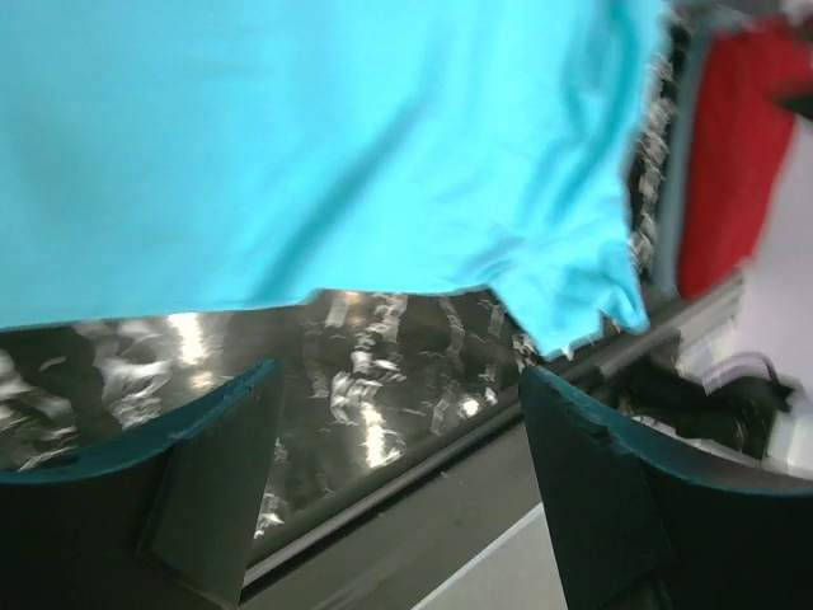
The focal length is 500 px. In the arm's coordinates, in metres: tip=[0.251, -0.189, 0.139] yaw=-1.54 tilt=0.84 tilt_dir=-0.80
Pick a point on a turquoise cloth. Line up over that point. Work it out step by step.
Turquoise cloth: pixel (210, 155)
Where the gripper would land: (237, 279)
Gap right in the picture ≈ -0.007 m
Gap up in the picture ≈ 0.059 m
Picture right, in the arm's axes = (cos(yaw), sin(yaw)) = (cos(-1.54), sin(-1.54)) = (0.031, -1.000)
Picture up, in the arm's axes = (-sin(yaw), cos(yaw)) = (1.000, 0.031)
Move = gap right * picture right + gap up * picture up = -0.007 * (0.031, -1.000) + 0.059 * (1.000, 0.031) = (0.059, 0.009) m
Goal = tip + move = (0.251, -0.189) + (0.059, 0.009) = (0.310, -0.180) m
Distance to move = sqrt(0.059^2 + 0.009^2) = 0.060 m
Lined up to begin with (within 0.02 m)? 0.060 >= 0.02, so no
